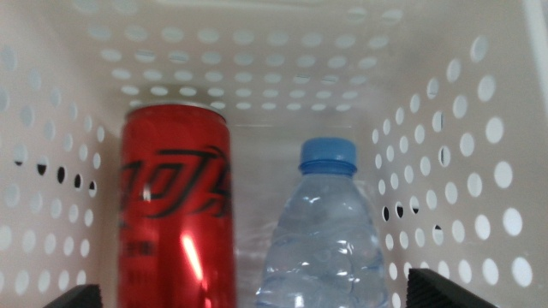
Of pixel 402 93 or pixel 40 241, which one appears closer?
pixel 40 241

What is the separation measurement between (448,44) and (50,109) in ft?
0.63

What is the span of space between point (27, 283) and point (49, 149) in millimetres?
61

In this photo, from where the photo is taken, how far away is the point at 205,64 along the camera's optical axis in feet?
0.61

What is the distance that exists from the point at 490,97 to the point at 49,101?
0.20m

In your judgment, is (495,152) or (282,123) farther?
(282,123)

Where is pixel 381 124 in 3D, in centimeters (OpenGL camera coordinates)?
(6.1, 1.9, -22.9)

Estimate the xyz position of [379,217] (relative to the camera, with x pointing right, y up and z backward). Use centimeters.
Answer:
(6.0, -3.7, -23.0)

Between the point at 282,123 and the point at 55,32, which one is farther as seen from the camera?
the point at 282,123

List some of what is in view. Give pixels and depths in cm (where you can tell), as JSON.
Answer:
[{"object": "clear ribbed blue-capped bottle", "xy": [324, 231]}, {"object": "red can", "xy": [178, 205], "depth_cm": 18.7}]

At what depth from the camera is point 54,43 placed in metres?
0.18

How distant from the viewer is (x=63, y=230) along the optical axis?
0.631ft

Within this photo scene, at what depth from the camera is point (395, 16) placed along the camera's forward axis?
17.6 cm

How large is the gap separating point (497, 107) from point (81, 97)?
0.651ft

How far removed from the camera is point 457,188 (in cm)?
18.2

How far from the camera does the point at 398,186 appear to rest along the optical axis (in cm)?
21.6

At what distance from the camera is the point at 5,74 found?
0.16 m

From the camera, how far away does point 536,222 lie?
0.15 meters
